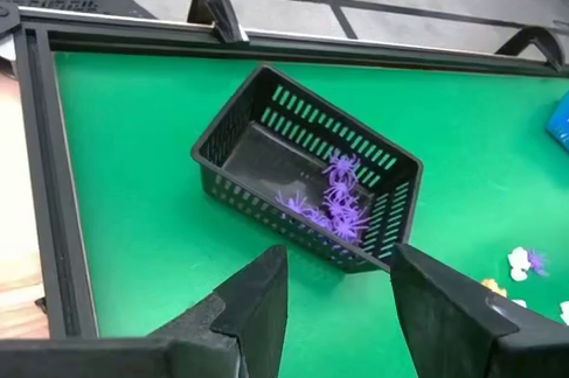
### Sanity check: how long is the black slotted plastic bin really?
~0.153m.

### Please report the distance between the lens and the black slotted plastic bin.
~0.319m.

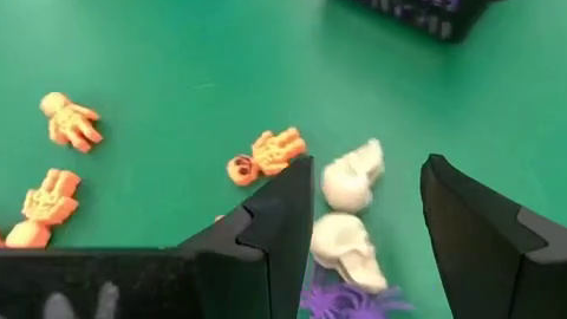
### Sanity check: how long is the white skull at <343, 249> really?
~0.029m.

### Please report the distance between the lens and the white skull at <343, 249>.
~0.142m.

